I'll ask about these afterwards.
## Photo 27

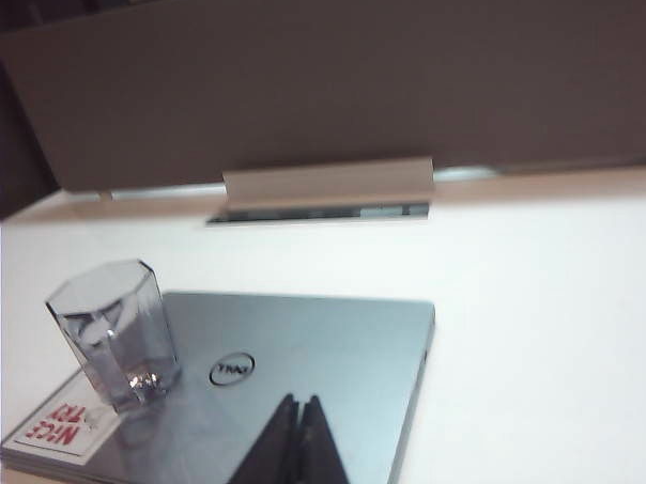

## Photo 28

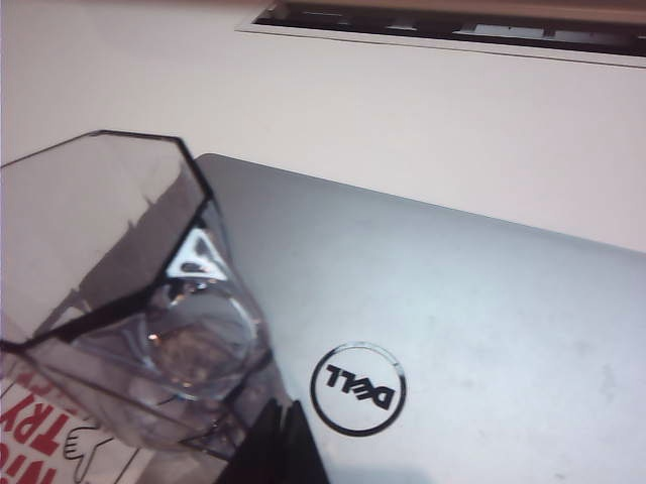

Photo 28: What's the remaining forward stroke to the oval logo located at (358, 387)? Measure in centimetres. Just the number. 7.1
